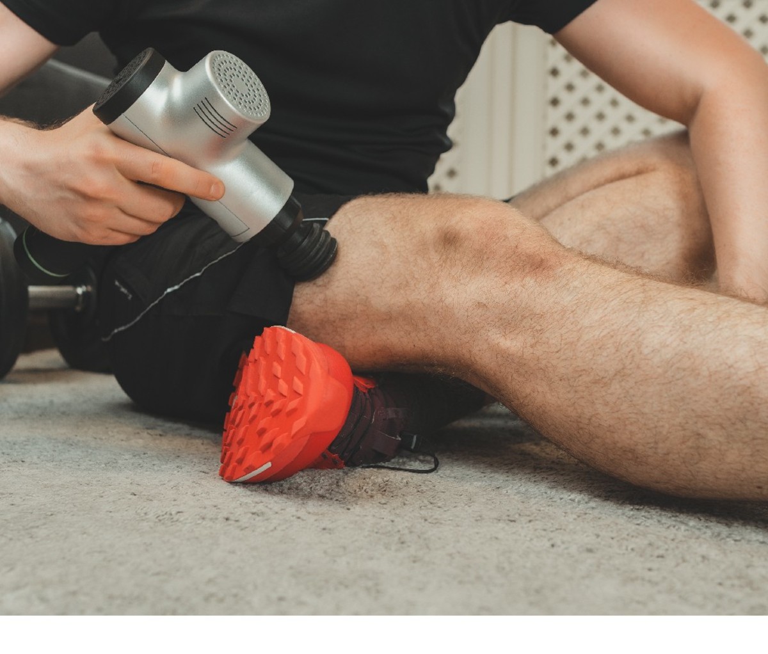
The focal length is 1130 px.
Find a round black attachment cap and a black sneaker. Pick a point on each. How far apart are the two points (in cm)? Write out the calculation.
Round black attachment cap: at (129, 85), depth ~ 82.9 cm
Black sneaker: at (327, 412), depth ~ 84.3 cm
Difference in the image plane ~ 28.0 cm
Depth difference = 84.3 - 82.9 = 1.4 cm
Distance = sqrt(difference in the image plane**2 + depth difference**2) = sqrt(28.0**2 + 1.4**2) = 28.0 cm
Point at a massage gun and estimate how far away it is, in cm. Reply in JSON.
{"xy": [208, 144], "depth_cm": 85.4}
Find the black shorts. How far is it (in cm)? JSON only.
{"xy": [191, 310], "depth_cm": 98.2}
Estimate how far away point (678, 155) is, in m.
1.132
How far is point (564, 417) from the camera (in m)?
0.849
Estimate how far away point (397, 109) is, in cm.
109.0
